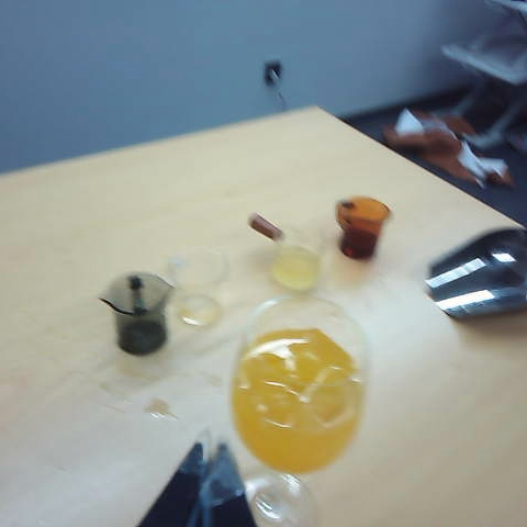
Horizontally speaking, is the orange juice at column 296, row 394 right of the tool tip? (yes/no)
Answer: yes
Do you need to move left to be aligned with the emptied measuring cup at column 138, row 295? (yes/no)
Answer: yes
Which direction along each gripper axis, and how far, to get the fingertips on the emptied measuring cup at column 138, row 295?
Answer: left: 11.4 centimeters, then down: 19.3 centimeters, then forward: 36.2 centimeters
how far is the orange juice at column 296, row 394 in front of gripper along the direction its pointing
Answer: 13.3 centimeters
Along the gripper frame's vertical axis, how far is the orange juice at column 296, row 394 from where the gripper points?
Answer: down: 10.8 centimeters
